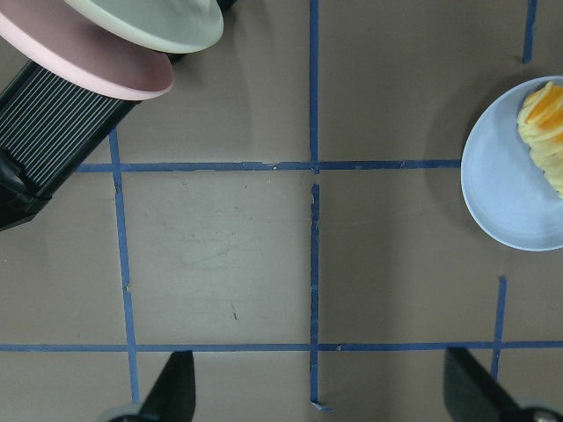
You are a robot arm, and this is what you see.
Input: In a straight line, how far is the plate at <511, 200> from the fingertips?
Output: 437 millimeters
